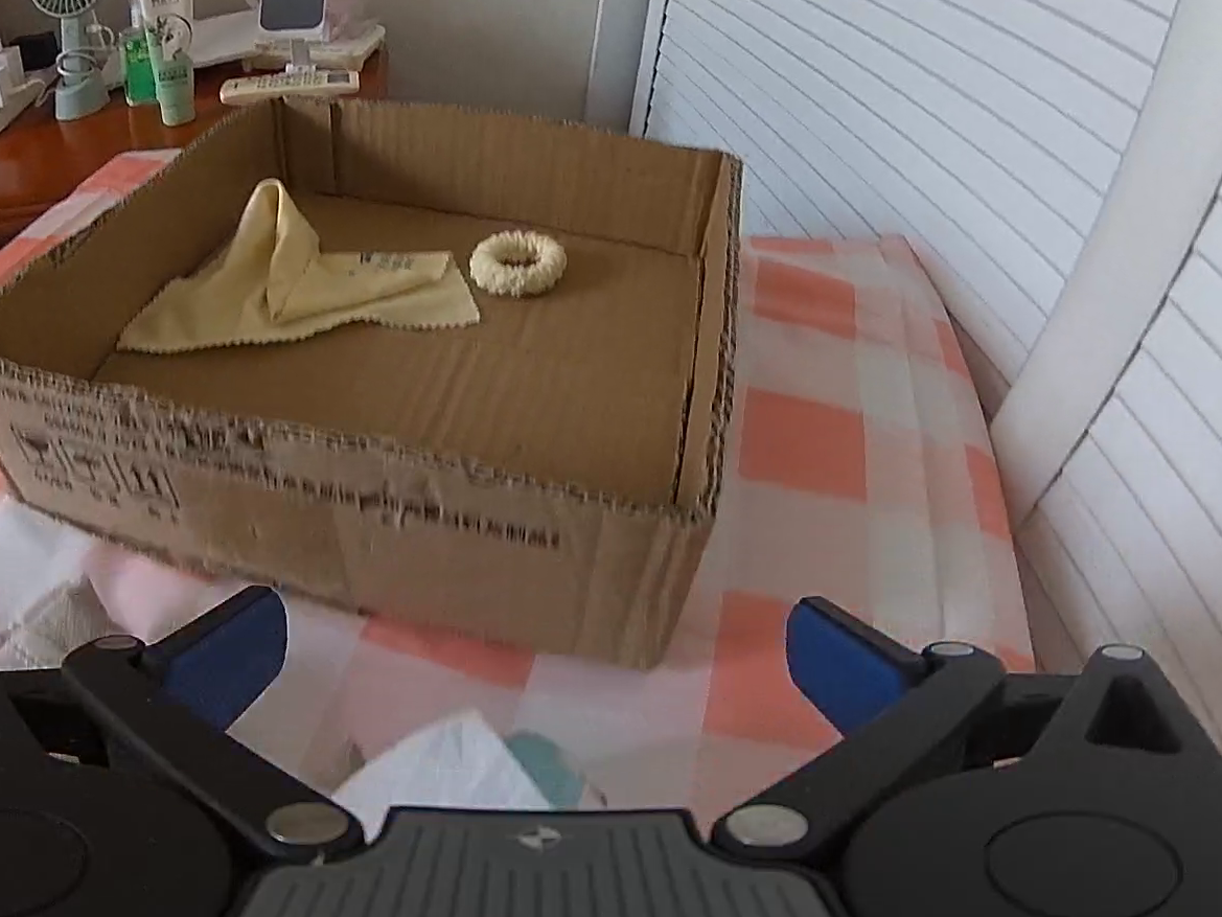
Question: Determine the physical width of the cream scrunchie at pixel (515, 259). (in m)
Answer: My estimate is 0.044 m.

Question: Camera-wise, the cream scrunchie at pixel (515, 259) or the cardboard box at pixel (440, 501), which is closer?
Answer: That would be the cardboard box.

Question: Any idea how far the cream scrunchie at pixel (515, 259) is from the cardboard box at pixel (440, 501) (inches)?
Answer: Around 8.0 in, point to point.

